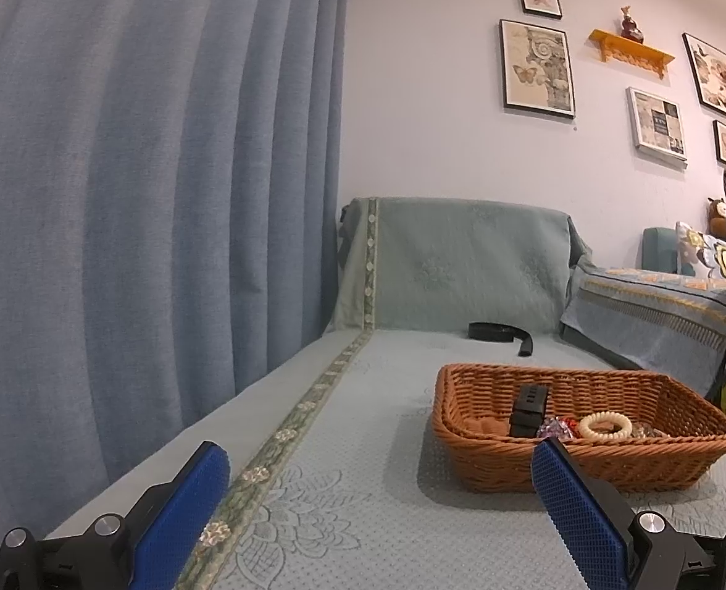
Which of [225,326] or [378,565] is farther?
[225,326]

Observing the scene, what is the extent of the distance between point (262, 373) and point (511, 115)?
1314 mm

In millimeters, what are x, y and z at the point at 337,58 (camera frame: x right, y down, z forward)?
(-111, -958, 1317)

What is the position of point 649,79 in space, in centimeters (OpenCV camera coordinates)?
(130.5, -107.7, 118.8)

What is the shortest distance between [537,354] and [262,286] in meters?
0.633

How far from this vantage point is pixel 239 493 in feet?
0.876

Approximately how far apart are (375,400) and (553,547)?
0.324 metres

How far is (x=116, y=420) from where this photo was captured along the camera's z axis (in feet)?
1.307

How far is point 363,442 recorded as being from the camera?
366 mm

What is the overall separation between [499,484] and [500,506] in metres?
0.019

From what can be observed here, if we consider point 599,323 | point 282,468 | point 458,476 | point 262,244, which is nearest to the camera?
point 458,476

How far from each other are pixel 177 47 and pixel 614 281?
3.652 ft

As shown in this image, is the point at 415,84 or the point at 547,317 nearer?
the point at 547,317

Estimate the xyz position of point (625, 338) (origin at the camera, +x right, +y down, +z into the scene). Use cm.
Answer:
(61.4, 8.5, 73.6)

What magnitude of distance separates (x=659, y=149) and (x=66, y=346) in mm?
1954

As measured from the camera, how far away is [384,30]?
1361mm

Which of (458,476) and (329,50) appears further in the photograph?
(329,50)

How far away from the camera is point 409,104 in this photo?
4.531 ft

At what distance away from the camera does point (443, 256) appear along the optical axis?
1220 mm

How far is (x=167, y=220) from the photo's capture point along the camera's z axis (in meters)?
0.462

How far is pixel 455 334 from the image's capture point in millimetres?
1108

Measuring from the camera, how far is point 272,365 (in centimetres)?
86.6

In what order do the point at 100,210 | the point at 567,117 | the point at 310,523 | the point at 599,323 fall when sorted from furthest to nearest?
the point at 567,117
the point at 599,323
the point at 100,210
the point at 310,523
